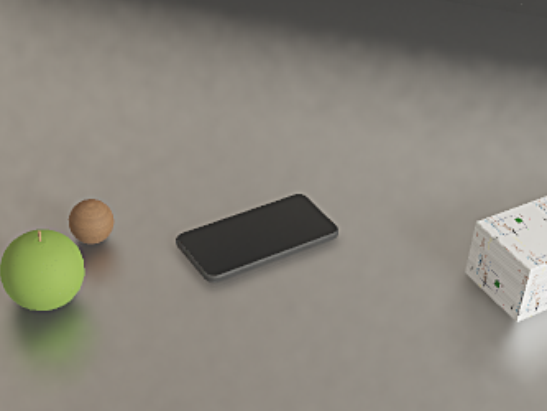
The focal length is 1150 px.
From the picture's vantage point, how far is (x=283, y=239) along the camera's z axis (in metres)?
1.113

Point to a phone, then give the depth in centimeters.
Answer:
(255, 237), 111.3 centimeters

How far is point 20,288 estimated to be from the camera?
989 millimetres

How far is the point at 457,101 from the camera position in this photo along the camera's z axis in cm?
134.4

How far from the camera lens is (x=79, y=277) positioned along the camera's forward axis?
100.9 cm

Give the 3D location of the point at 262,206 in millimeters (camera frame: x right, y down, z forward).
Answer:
(-11, 1, 1152)

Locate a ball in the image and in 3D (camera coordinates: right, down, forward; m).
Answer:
(91,221), at (-0.170, 0.015, 1.075)

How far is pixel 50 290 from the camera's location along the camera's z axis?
3.245ft

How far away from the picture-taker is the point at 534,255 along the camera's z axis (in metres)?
1.029

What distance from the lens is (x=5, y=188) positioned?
116.3 cm

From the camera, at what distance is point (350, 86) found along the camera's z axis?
1.355 meters
